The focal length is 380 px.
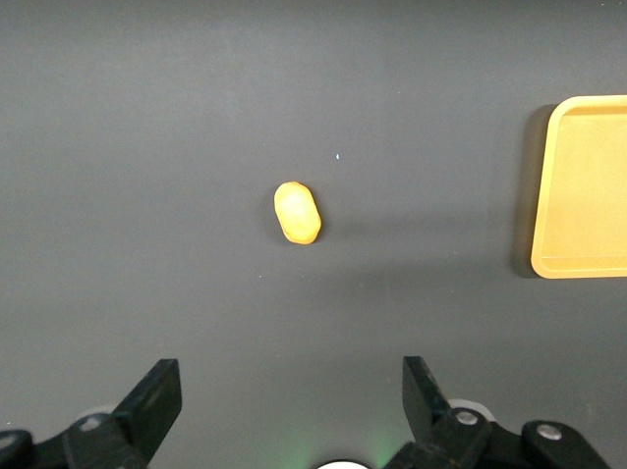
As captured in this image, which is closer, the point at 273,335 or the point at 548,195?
the point at 548,195

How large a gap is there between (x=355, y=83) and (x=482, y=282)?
368mm

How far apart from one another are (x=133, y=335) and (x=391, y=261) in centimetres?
44.4

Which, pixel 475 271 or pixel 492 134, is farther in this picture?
pixel 475 271

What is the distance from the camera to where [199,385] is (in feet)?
2.16

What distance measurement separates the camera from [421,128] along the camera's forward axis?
0.55 meters

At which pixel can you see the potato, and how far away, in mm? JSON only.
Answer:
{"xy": [297, 213], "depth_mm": 527}

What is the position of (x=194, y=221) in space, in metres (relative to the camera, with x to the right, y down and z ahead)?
(-0.182, -0.020, 0.583)

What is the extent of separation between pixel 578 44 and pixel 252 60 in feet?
1.48

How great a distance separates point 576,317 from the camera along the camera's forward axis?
2.061ft

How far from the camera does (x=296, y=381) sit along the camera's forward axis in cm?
65.7

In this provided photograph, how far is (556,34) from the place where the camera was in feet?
1.70

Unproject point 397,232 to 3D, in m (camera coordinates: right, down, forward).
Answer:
(0.130, -0.004, 0.589)

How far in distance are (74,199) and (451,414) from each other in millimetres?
622

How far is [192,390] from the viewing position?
26.02 inches

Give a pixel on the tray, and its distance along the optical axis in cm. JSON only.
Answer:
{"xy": [584, 185], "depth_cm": 56.4}

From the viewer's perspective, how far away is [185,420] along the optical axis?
0.68m

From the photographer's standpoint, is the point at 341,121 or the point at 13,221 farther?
the point at 13,221

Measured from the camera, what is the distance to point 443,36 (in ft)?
1.70
